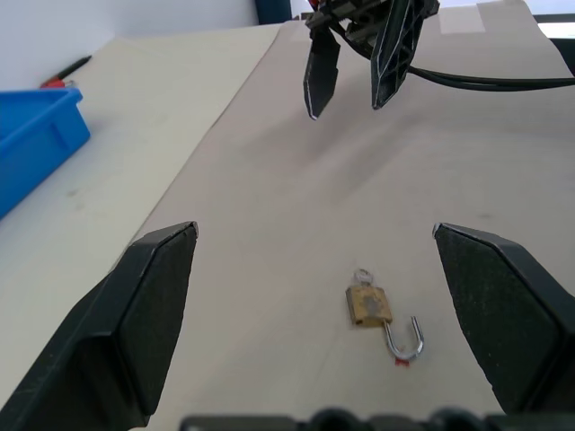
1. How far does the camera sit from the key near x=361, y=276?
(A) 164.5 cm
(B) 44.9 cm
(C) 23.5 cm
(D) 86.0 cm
(C) 23.5 cm
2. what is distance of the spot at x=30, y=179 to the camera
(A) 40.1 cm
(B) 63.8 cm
(A) 40.1 cm
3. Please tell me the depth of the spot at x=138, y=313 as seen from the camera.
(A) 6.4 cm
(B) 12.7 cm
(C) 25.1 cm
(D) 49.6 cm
(A) 6.4 cm
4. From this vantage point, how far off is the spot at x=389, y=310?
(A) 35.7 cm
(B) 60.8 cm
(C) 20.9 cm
(C) 20.9 cm
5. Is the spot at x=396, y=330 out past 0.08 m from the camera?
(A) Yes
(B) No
(A) Yes
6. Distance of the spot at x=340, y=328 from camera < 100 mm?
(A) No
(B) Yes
(A) No
